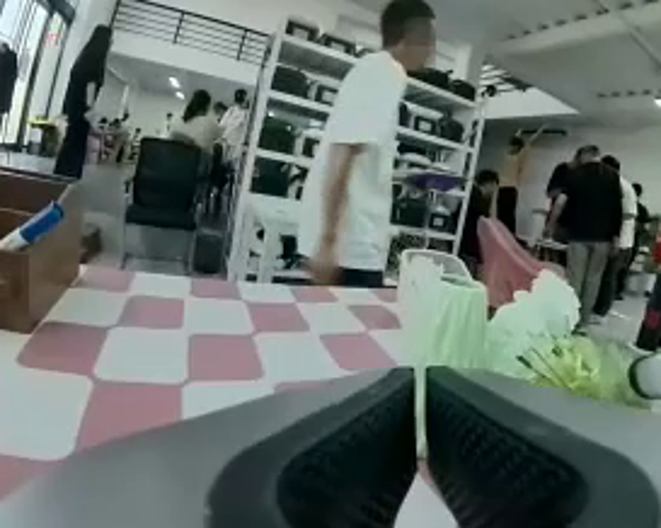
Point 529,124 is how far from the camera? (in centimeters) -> 464.5 centimeters
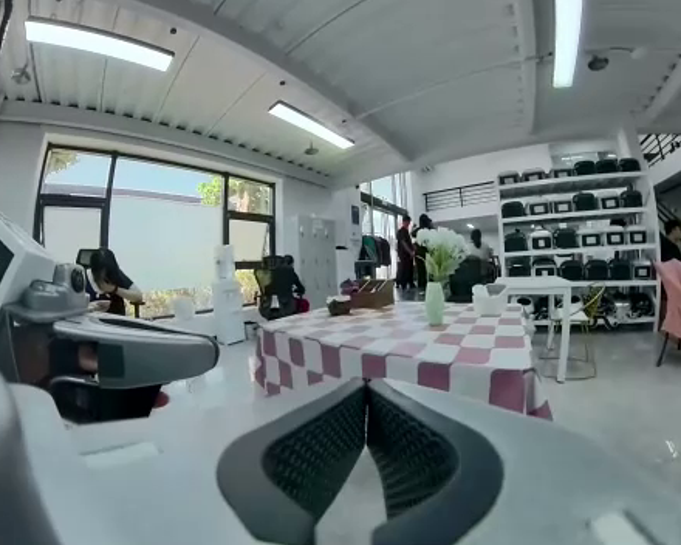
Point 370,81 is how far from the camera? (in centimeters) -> 201.2 centimeters
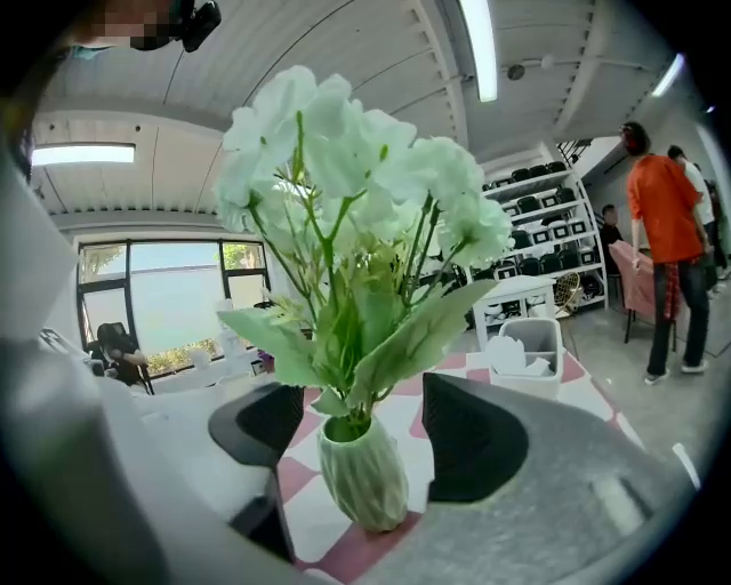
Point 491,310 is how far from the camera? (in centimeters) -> 202.0 centimeters
